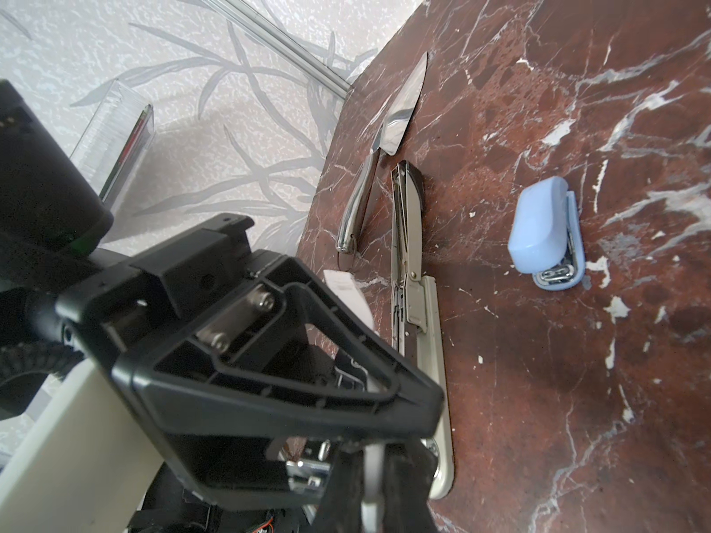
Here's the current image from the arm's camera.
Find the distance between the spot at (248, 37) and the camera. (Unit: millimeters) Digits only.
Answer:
703
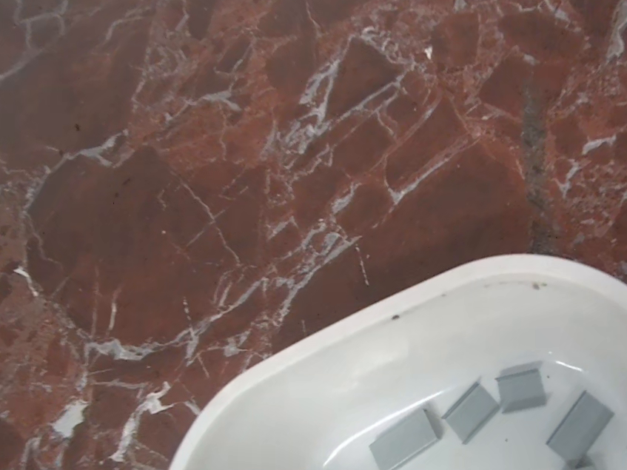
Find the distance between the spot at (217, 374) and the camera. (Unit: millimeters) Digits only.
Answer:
253
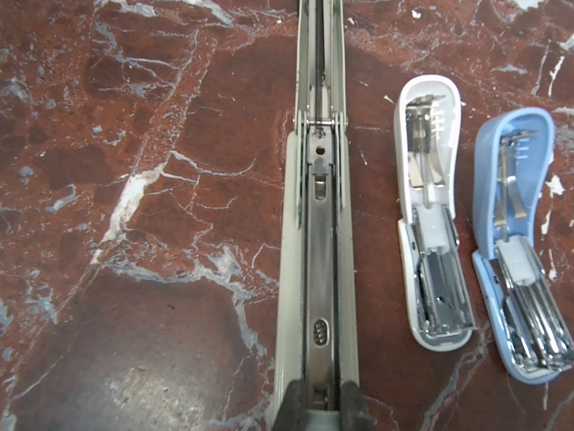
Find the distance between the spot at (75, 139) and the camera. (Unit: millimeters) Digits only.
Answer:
171
